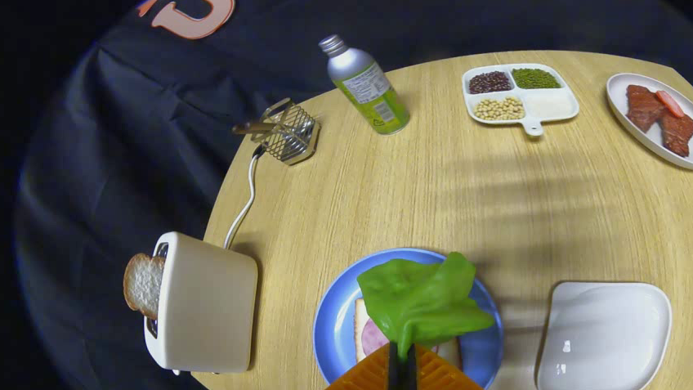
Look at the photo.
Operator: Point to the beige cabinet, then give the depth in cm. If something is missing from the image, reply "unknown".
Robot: unknown
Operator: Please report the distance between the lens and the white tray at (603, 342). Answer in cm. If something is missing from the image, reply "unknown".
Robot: roughly 11.8 cm
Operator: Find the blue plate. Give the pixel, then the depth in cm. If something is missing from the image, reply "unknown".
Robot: (331, 326), 27.7 cm
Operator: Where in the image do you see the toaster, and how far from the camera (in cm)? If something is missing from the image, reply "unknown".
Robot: (204, 314), 30.7 cm
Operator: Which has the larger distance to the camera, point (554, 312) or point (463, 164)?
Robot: point (463, 164)
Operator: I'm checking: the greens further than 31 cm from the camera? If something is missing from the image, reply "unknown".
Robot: no
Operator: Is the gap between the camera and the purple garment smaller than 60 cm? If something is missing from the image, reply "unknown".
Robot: unknown
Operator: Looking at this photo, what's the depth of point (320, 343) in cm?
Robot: roughly 26.4 cm
